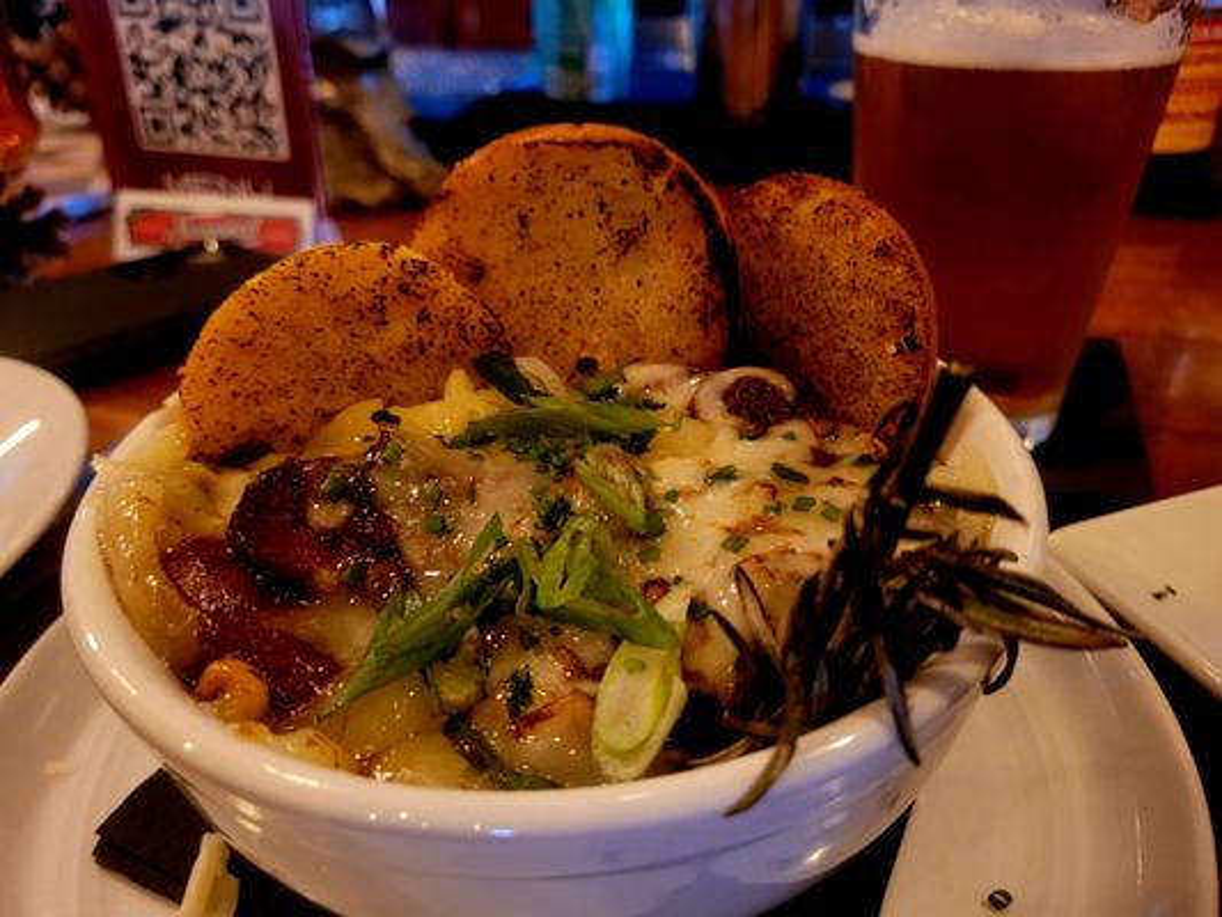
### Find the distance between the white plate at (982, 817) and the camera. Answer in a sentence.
The depth of the white plate at (982, 817) is 32.1 cm.

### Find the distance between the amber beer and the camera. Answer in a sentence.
The depth of the amber beer is 44.8 cm.

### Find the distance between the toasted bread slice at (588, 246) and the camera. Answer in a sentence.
The depth of the toasted bread slice at (588, 246) is 39.2 cm.

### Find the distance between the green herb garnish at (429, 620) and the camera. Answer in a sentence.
The depth of the green herb garnish at (429, 620) is 29.0 cm.

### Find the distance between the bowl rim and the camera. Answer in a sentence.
The depth of the bowl rim is 25.4 cm.

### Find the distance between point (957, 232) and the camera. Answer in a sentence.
The depth of point (957, 232) is 46.0 cm.

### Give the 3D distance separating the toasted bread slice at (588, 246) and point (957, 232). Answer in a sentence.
The straight-line distance between the toasted bread slice at (588, 246) and point (957, 232) is 11.8 cm.

